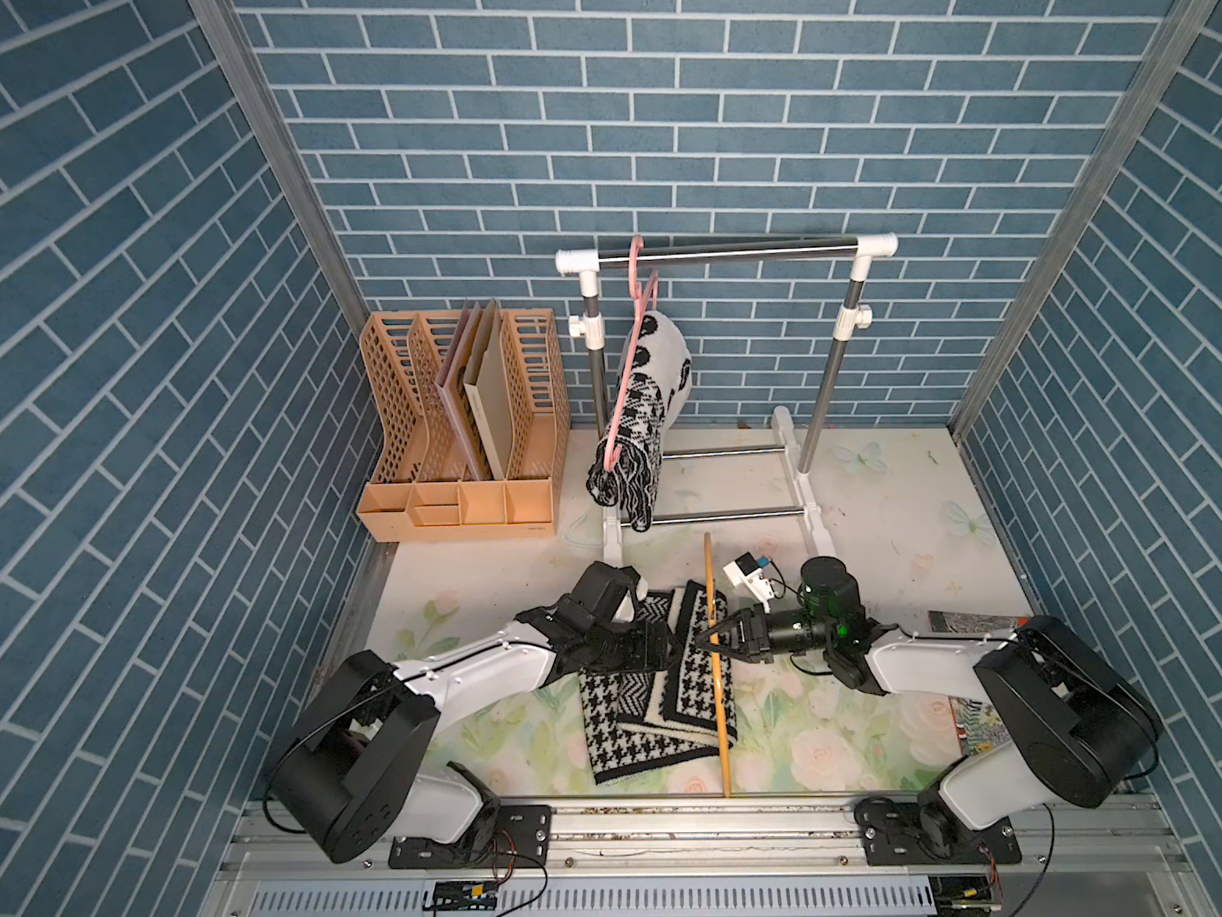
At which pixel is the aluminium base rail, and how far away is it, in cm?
(1120, 870), 74.1 cm
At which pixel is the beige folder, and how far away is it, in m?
(489, 400), 0.898 m
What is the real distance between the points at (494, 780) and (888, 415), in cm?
102.7
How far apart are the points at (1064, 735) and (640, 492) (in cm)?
57.4
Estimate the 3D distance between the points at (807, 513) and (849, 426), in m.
0.326
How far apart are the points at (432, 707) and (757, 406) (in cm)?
92.3
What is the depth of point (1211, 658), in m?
0.699
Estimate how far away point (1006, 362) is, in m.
1.111
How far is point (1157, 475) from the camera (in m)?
0.777
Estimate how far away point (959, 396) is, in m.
1.224
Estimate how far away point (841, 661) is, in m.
0.700
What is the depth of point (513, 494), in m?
1.041
